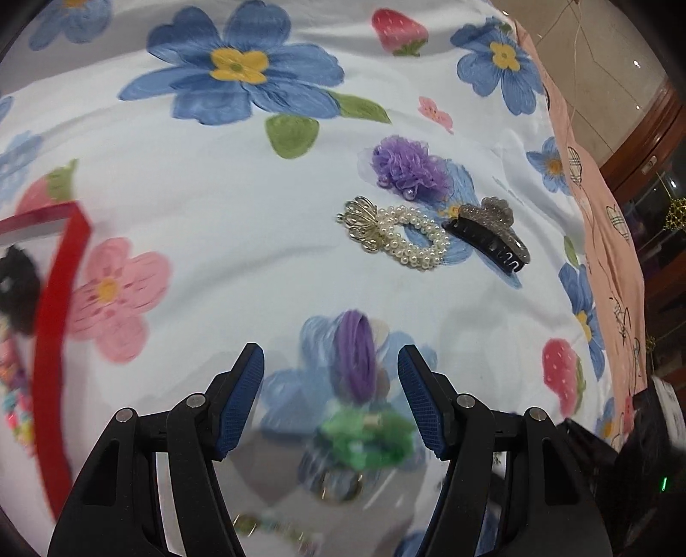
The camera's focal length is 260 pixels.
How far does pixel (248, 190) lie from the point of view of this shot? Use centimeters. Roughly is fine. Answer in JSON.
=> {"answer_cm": 17}
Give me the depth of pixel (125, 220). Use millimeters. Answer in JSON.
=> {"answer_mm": 132}
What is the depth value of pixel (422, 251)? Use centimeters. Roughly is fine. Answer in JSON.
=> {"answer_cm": 19}
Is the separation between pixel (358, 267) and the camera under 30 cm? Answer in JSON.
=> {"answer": true}
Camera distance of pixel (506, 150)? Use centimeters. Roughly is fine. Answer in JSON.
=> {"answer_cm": 37}
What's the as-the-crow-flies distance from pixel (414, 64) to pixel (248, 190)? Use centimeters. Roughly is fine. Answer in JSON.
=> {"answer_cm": 40}
